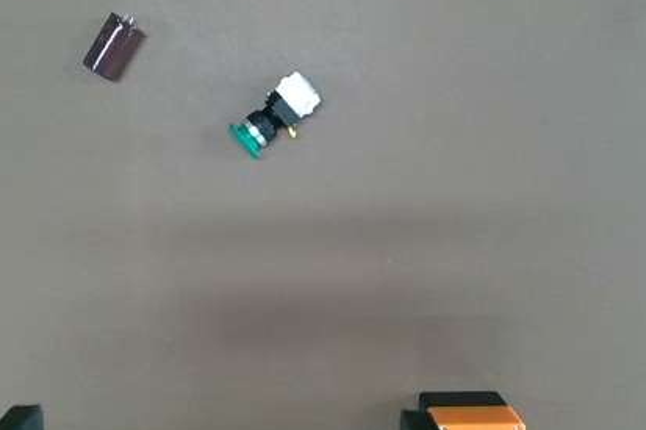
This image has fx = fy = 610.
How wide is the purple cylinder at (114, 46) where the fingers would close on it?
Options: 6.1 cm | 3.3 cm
3.3 cm
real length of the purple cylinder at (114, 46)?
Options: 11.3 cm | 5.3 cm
5.3 cm
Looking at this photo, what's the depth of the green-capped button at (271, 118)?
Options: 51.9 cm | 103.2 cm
51.9 cm
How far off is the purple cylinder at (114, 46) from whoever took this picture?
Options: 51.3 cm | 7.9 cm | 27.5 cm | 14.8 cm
51.3 cm
